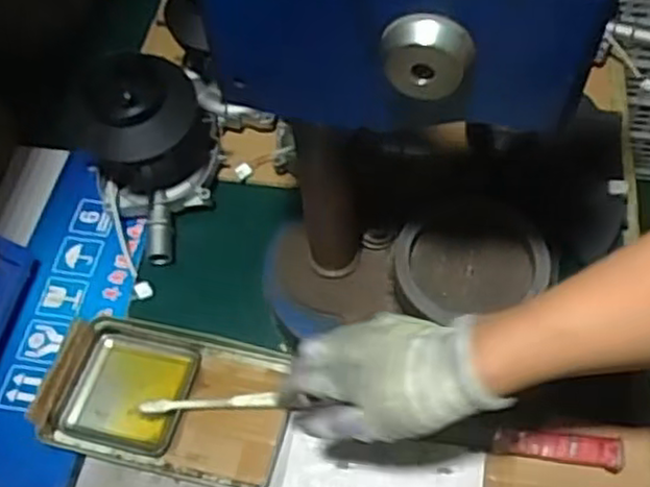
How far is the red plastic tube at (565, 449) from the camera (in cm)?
58.7
